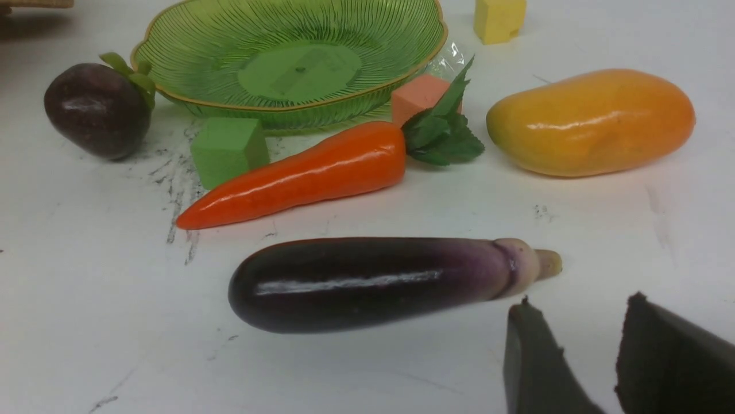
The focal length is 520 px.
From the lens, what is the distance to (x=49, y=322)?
27.2 centimetres

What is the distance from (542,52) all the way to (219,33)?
289 millimetres

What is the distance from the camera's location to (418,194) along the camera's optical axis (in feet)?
1.081

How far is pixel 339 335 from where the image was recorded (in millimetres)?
256

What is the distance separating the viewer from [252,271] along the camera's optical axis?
0.800 feet

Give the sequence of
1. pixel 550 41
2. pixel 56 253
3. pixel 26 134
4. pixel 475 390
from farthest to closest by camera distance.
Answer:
pixel 550 41 → pixel 26 134 → pixel 56 253 → pixel 475 390

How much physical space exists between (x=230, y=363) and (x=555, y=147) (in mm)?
214

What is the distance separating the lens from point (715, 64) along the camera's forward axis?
1.395 feet

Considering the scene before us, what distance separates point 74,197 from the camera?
345 millimetres

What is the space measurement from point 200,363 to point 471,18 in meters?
0.412

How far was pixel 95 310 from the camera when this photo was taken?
27.7 cm

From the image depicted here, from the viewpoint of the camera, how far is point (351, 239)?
261 millimetres

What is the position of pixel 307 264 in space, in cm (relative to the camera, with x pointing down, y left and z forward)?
(2.2, 3.3, 24.1)

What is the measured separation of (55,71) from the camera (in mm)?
478

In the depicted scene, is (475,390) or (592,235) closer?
(475,390)

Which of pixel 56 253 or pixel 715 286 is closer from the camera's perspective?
pixel 715 286

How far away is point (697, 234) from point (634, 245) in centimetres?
3.7

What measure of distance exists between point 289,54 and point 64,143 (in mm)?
199

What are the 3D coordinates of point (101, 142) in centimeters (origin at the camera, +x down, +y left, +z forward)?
(-4.6, 17.3, 32.7)

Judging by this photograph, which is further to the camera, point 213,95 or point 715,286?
point 213,95

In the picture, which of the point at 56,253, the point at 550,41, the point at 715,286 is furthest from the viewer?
the point at 550,41

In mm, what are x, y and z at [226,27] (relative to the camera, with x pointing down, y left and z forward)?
(-173, 139, 479)

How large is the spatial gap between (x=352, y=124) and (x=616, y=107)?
0.177 metres
